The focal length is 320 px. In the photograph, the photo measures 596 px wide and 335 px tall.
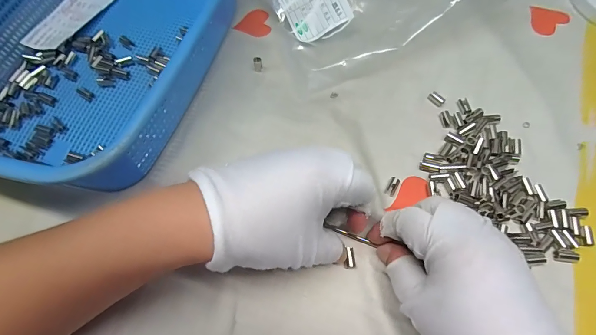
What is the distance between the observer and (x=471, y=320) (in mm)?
170

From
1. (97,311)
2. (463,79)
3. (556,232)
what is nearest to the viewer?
(97,311)

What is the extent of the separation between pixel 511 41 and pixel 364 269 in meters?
0.270

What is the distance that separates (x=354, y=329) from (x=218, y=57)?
0.272 metres

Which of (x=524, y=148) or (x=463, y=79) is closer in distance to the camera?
(x=524, y=148)

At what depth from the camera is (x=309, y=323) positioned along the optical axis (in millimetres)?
226

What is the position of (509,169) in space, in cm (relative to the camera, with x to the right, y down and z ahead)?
(17.6, 0.2, 27.0)

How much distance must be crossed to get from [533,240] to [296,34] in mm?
276

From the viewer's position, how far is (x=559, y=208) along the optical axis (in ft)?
0.837

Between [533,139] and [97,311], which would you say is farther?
[533,139]

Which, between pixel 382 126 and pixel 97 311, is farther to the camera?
pixel 382 126

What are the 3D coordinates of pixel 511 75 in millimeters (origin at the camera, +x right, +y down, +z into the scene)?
(203, -87, 308)

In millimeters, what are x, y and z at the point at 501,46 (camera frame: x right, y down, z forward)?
(201, -120, 319)

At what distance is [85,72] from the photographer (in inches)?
12.05

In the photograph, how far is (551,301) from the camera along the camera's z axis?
23.0 cm

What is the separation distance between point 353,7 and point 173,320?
313 millimetres

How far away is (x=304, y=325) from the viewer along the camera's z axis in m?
0.225

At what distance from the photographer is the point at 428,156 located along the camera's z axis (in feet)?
0.904

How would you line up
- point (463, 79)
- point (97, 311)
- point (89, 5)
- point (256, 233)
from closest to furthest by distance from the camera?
point (256, 233)
point (97, 311)
point (463, 79)
point (89, 5)

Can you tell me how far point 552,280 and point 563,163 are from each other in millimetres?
101

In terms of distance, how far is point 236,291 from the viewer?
0.234m

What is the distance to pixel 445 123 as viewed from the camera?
0.292 m

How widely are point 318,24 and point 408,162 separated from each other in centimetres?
16.5
